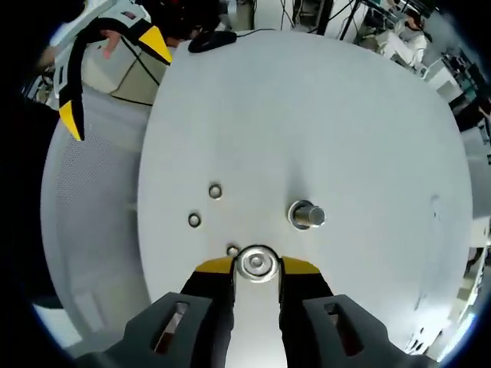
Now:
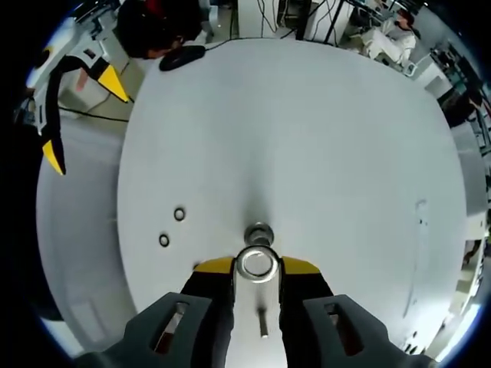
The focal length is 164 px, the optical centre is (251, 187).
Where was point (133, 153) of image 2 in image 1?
[160, 130]
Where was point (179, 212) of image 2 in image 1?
[214, 189]
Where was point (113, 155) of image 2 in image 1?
[137, 132]
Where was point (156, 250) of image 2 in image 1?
[183, 231]
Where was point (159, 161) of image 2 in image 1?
[192, 137]
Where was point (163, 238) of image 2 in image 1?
[194, 218]
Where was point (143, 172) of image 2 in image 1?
[172, 148]
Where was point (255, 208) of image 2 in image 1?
[294, 187]
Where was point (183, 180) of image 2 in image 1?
[220, 157]
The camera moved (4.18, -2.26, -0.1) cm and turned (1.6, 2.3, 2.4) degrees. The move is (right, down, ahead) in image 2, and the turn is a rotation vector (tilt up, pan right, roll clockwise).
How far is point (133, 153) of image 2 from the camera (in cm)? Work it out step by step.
Match in image 1: (160, 130)
Lens distortion: too large to triangulate
Depth ≈ 22.2 cm
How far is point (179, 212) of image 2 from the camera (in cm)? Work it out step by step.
Match in image 1: (214, 189)
Lens distortion: too large to triangulate
Depth ≈ 20.4 cm
